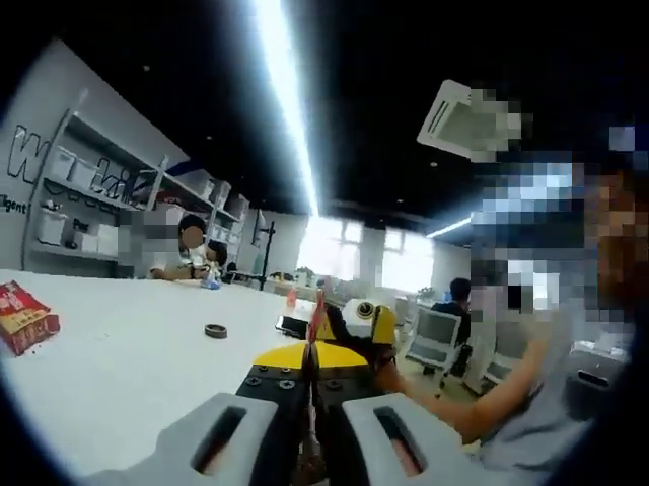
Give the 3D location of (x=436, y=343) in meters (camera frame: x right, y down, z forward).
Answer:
(1.183, 0.987, 1.727)

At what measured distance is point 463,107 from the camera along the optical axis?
121.8 cm

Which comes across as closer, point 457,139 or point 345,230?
point 457,139

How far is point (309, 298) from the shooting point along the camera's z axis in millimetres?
3133

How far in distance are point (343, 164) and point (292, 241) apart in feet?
9.46

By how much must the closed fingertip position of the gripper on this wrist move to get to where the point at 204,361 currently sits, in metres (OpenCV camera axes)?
(-0.279, 0.241, 0.294)

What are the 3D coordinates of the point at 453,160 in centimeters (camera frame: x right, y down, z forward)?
(177.8, -110.3, 222.7)

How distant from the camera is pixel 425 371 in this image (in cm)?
211.2

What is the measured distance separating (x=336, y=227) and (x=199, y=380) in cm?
532.8

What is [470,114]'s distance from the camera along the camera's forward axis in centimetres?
126.0

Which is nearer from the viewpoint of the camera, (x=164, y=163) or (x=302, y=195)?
(x=164, y=163)

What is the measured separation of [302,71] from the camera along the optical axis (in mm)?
1493

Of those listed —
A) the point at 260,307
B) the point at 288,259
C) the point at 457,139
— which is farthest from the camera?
the point at 288,259

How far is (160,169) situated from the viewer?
6.167 feet

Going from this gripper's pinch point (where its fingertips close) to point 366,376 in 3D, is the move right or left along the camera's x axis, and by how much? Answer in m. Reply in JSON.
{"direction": "right", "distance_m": 0.024}

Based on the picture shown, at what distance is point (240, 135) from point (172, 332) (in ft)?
9.40

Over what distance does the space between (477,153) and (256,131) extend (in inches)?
108.31

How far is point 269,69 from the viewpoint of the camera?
147.9 cm

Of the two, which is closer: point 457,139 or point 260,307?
point 260,307

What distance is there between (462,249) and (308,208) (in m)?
4.53

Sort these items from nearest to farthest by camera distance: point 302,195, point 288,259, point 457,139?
point 457,139, point 302,195, point 288,259

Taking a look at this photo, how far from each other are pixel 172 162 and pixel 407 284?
5.75 meters

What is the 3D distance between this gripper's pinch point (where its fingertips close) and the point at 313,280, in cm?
371.5

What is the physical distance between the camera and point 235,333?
689mm

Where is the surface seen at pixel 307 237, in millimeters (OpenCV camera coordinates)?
(-261, -190, 5547)

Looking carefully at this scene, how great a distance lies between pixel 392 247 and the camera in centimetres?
534.6

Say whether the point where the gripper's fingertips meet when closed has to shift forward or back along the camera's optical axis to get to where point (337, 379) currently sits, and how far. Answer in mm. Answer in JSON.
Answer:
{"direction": "back", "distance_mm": 47}
